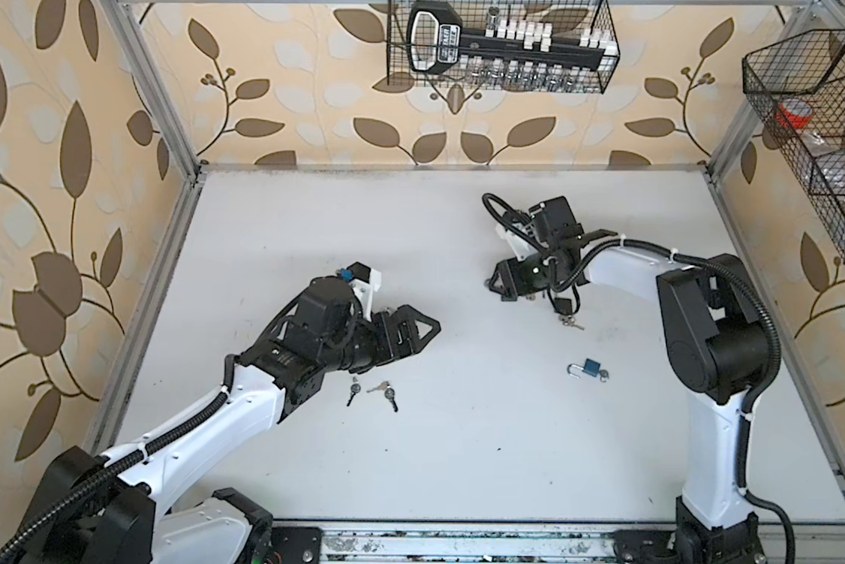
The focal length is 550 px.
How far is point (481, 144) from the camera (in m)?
1.224
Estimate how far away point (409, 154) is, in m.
1.247
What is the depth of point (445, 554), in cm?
76.3
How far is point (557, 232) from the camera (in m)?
0.845
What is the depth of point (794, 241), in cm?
101.5
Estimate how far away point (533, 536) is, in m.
0.781
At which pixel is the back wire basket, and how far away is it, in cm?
(494, 27), 83.5 cm
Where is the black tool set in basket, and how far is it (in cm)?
(437, 40), 85.9 cm
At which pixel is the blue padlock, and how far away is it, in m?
(587, 369), 0.927 m
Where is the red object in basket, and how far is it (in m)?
(795, 113), 0.898 m
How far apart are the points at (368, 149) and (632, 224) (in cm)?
58.3
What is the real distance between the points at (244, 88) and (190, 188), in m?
0.286
